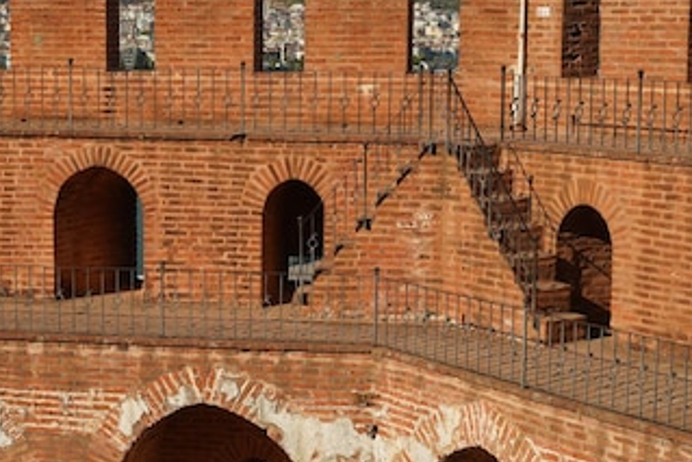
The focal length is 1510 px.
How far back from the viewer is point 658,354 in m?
13.7

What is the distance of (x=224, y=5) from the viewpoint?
17153 millimetres

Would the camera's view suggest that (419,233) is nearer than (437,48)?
Yes

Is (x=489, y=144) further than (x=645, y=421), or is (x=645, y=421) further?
(x=489, y=144)

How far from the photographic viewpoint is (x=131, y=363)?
15.6 meters

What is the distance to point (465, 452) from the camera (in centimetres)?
1470

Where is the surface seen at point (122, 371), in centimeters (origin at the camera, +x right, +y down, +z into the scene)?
(-233, 148, 1562)

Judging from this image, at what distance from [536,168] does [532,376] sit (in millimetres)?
2956

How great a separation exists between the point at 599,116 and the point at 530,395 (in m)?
4.01

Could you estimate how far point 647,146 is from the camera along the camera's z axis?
49.8ft

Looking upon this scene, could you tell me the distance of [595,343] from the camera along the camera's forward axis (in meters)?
15.4

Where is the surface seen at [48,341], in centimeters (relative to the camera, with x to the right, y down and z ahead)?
(-313, 117, 1569)

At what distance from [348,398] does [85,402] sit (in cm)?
280

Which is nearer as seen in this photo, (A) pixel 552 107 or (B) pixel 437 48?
(A) pixel 552 107

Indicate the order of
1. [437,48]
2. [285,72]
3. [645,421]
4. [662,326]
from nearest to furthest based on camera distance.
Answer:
[645,421] < [662,326] < [285,72] < [437,48]

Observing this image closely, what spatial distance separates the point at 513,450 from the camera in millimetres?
13705

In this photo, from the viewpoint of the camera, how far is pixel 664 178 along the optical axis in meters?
14.6

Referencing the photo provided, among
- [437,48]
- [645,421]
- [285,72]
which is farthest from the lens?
[437,48]

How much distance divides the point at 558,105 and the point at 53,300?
6.17m

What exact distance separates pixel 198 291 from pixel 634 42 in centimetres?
553

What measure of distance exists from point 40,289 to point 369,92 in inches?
176

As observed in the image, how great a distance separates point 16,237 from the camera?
17.4 metres

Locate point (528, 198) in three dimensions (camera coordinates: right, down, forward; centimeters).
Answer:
(192, -34, 1620)
